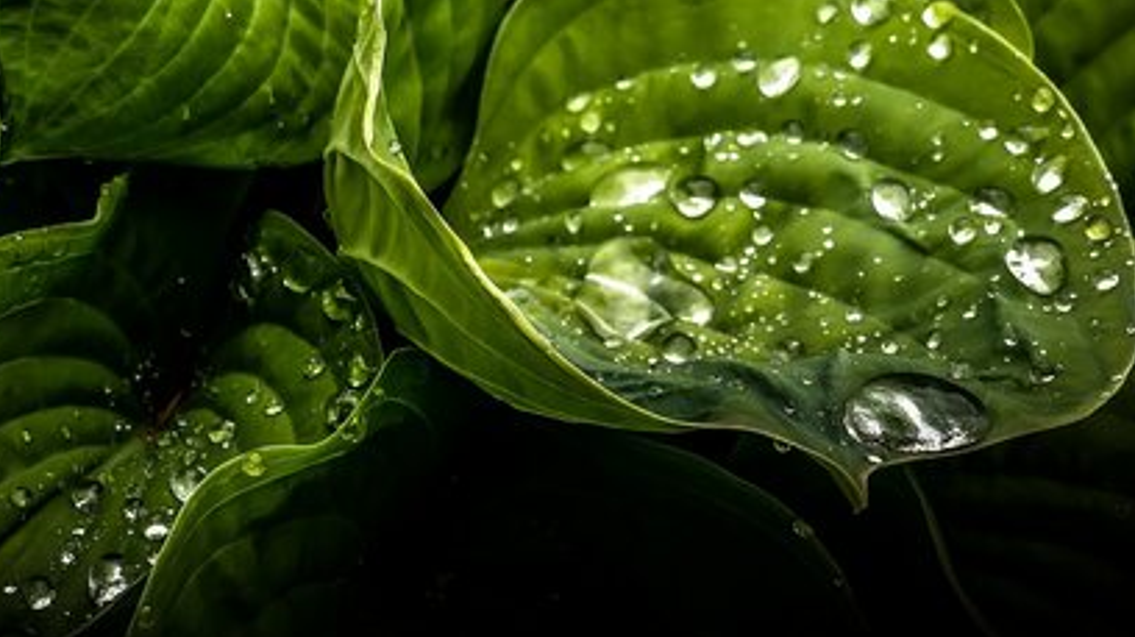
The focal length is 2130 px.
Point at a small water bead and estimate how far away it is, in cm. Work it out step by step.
Location: (913, 415)
Opposite edges: (847, 413), (988, 418)
Size in pixels = sqrt((988 - 847)**2 + (418 - 413)**2) = 141 px
True size ~ 1.7 cm
Distance from the camera = focal length * true size / size in pixels = 2130 * 1.7 / 141 = 25.7 cm
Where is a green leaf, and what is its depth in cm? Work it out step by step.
Location: (758, 210)
Opposite edges: (335, 143), (1130, 271)
Size in pixels = sqrt((1130 - 335)**2 + (271 - 143)**2) = 805 px
True size ~ 10.6 cm
Distance from the camera = focal length * true size / size in pixels = 2130 * 10.6 / 805 = 28.0 cm
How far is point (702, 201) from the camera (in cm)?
29.1
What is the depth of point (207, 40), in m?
0.285
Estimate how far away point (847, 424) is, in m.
0.252
